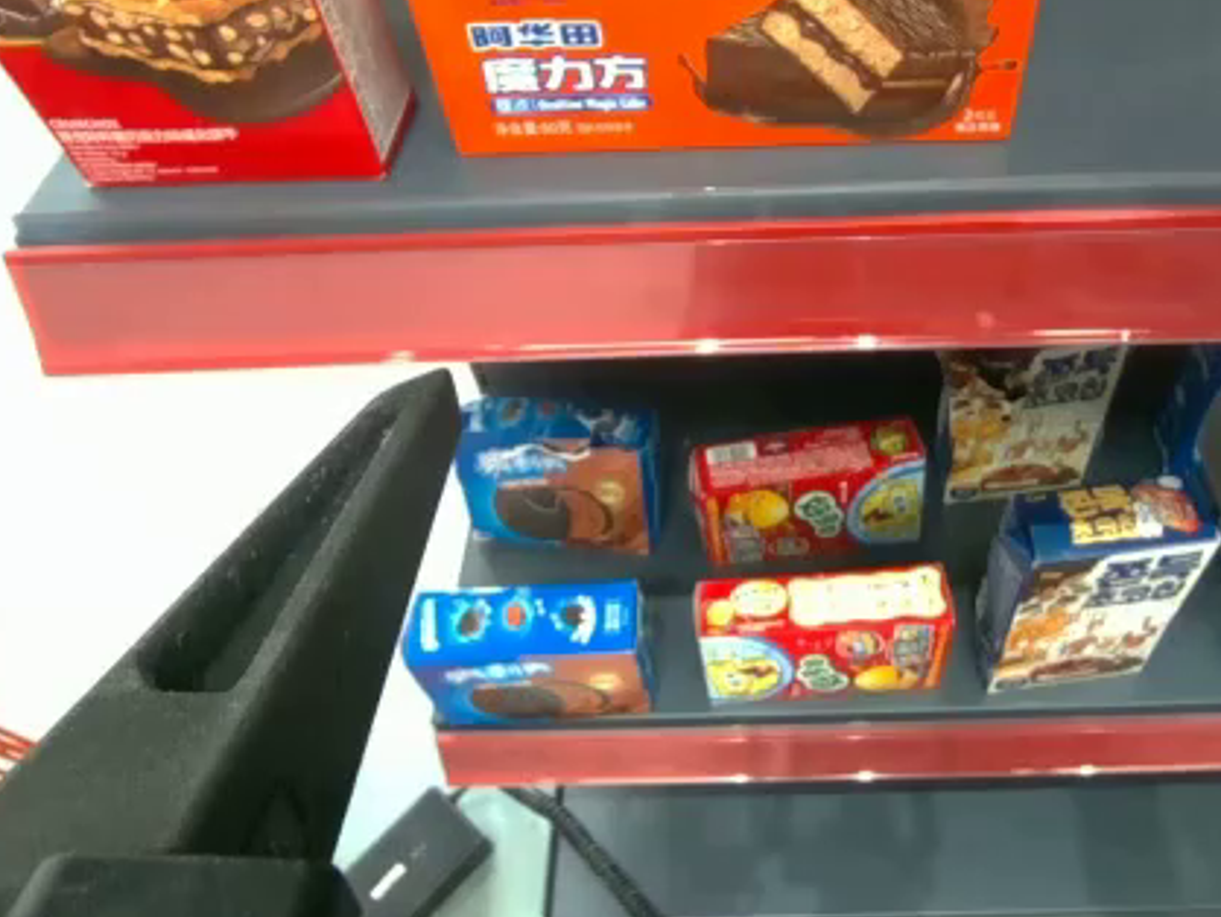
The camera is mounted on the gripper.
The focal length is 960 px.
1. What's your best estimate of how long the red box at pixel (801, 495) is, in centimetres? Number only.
13.0
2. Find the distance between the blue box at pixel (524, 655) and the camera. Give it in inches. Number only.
20.3
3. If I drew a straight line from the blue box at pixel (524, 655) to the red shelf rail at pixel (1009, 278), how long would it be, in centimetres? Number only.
34.9
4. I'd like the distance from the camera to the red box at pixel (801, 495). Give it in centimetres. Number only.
55.9
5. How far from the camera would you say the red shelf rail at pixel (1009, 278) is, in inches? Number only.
10.6
